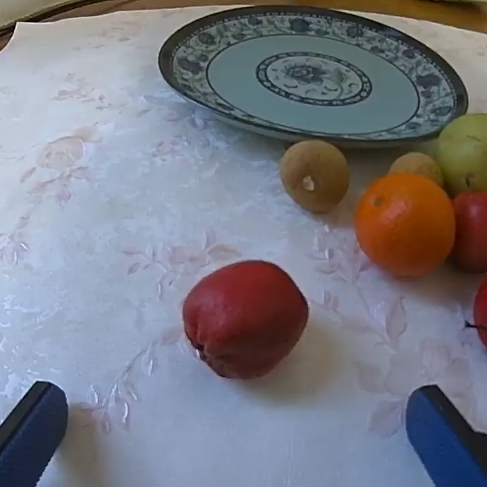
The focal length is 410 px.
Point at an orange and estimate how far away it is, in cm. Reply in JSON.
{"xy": [405, 220], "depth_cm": 11.9}
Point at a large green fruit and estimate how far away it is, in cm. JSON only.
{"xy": [483, 153], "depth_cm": 13.0}
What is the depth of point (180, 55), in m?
0.212
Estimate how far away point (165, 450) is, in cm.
10.5
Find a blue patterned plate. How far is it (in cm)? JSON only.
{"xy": [279, 72], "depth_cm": 21.5}
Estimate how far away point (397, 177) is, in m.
0.125
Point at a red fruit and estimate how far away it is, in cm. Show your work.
Position in the image: (246, 313)
Edges: (215, 272), (277, 364)
Apparent size = √((277 - 215)² + (364 - 272)²) = 111 px
True size ≈ 2.9 cm
Distance = focal length · true size / apparent size = 410 · 2.9 / 111 = 10.7 cm
